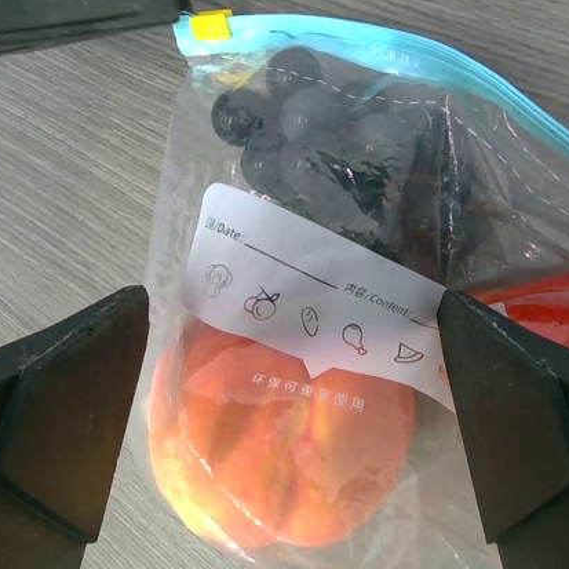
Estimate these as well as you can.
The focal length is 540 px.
(1) Suppose a toss meant for the teal zip strip at (398, 53) hit the white printed label at (269, 278) instead. Did it go wide to the left or right of the target, as seen by the camera?
Solution: left
(2) After rotating the image 180 degrees, would the yellow zip slider at (211, 24) be shown higher than the white printed label at (269, 278)?
Solution: no
(3) Starting at the yellow zip slider at (211, 24) and applying the offset to the teal zip strip at (398, 53) twice, on which side of the teal zip strip at (398, 53) do you land, right or left?
Solution: right
(4) Measuring in pixels up from the bottom edge of the photo, is the white printed label at (269, 278) at a lesser height than the yellow zip slider at (211, 24)?
Solution: yes
